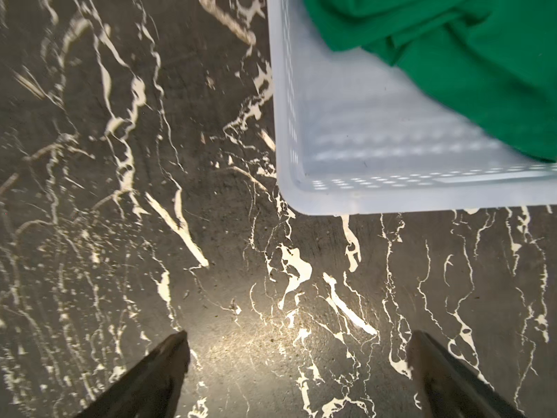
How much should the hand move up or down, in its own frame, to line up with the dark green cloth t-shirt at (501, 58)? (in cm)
10.6 centimeters up

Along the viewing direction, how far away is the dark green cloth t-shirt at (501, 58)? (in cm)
17.5 centimeters

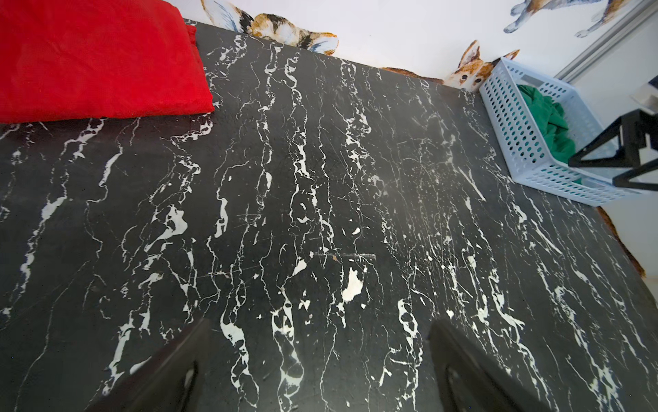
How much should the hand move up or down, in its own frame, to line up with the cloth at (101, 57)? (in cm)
10.9 centimeters up

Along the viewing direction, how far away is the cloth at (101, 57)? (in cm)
29.7 centimeters

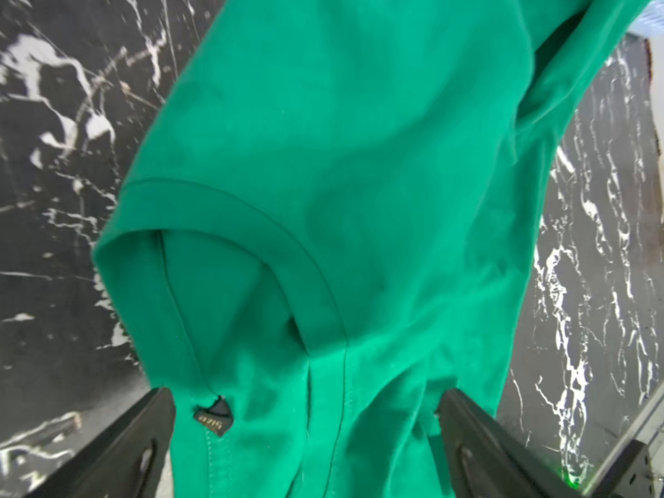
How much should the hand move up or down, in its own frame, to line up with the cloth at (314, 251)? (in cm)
2.8 centimeters up

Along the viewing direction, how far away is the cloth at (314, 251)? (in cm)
12.8 centimeters

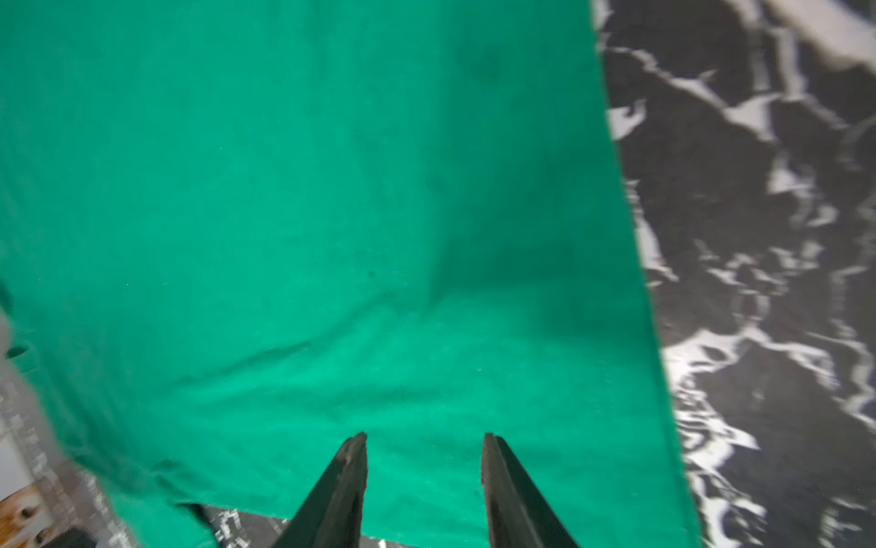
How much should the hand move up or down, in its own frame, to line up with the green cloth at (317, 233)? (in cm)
3.8 centimeters up

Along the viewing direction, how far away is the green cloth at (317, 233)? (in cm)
15.5 centimeters

